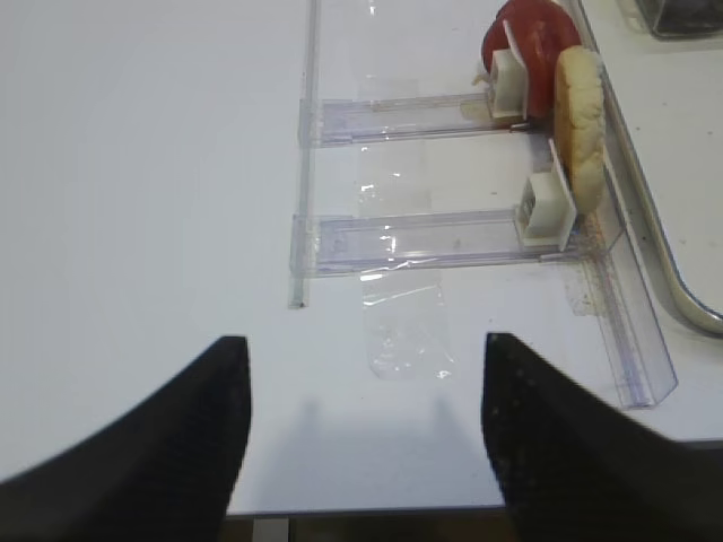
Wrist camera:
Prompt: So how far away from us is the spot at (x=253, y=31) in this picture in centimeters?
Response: 44.7 cm

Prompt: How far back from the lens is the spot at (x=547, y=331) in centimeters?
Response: 28.8 cm

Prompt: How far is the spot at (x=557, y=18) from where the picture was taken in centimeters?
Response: 33.1 cm

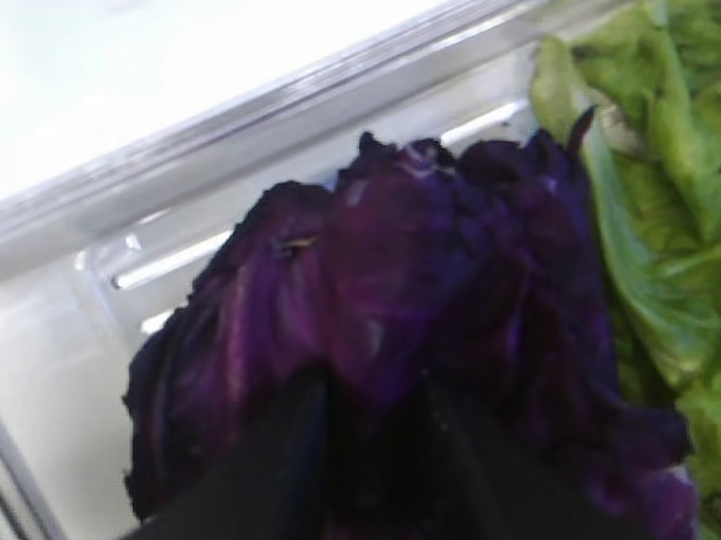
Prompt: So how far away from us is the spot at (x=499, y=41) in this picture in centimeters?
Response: 13.9 cm

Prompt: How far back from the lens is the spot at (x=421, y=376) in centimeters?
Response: 10.5 cm

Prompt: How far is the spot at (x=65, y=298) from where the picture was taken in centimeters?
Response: 14.1 cm

